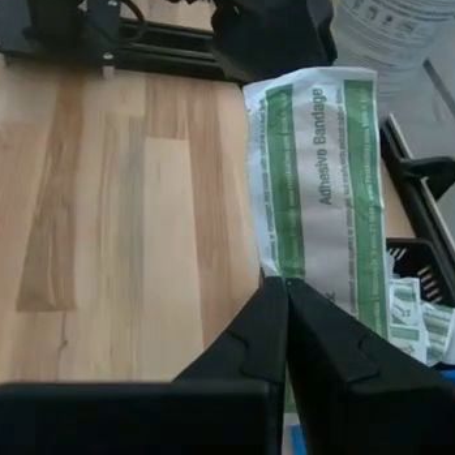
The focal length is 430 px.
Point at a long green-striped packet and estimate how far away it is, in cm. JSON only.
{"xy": [312, 108], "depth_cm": 11.8}
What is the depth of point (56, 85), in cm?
43.4
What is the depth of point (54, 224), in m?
0.341
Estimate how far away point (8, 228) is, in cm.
32.8
